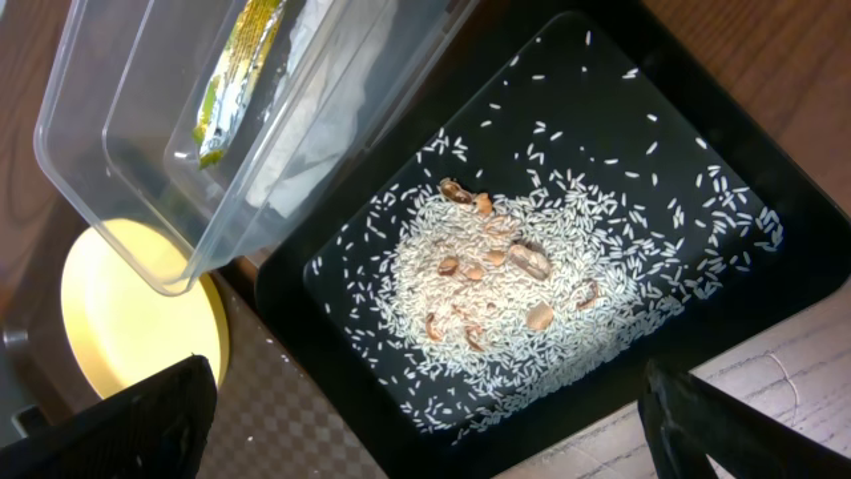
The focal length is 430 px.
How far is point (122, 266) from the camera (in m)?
0.368
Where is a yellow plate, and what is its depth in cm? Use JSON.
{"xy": [137, 330], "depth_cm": 37.9}
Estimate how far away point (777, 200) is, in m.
0.204
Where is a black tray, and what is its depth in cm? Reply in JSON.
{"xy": [799, 273], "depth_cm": 20.1}
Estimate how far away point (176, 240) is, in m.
0.250
